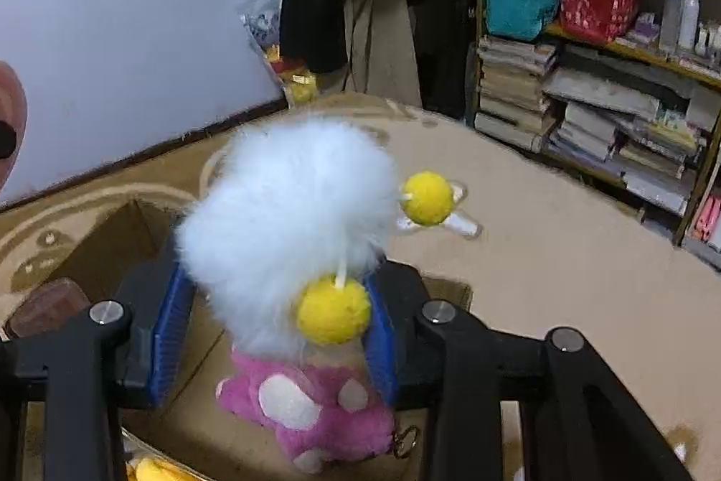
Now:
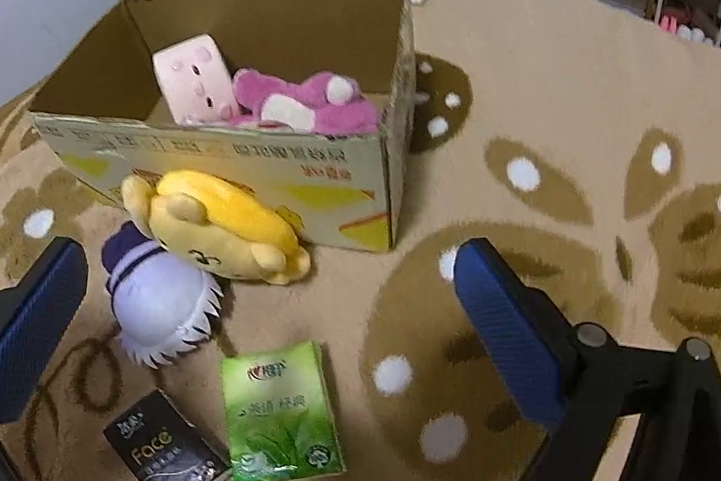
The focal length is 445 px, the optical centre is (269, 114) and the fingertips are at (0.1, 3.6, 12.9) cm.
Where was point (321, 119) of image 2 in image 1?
[326, 421]
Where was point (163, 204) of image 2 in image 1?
out of view
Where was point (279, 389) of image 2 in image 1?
out of view
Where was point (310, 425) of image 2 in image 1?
out of view
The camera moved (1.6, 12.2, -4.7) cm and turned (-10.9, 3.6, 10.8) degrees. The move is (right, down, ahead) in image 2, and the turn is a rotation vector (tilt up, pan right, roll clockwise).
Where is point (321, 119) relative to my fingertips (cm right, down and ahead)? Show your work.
In image 1: (326, 421)
Lens distortion: too large to triangulate
Depth by eye ~ 28.6 cm
Right of the camera = (x - centre x) * depth / focal length = (321 - 269) * 28.6 / 445 = 3.3 cm
Down from the camera = (y - centre y) * depth / focal length = (119 - 114) * 28.6 / 445 = 0.3 cm
Offset = (right, down, depth) - fingertips = (3.3, 0.3, 28.6) - (0.1, 3.6, 12.9) = (3.2, -3.3, 15.7) cm
Would the fingertips close on that exact spot? no
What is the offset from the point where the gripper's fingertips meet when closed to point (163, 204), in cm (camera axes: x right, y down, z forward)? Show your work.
In image 1: out of view, so can't triangulate
Depth by eye ~ 22.7 cm
Right of the camera ~ -5.6 cm
Down from the camera ~ 4.7 cm
Offset = (right, down, depth) - fingertips = (-5.6, 4.7, 22.7) - (0.1, 3.6, 12.9) = (-5.7, 1.1, 9.8) cm
Would the fingertips close on that exact spot? no
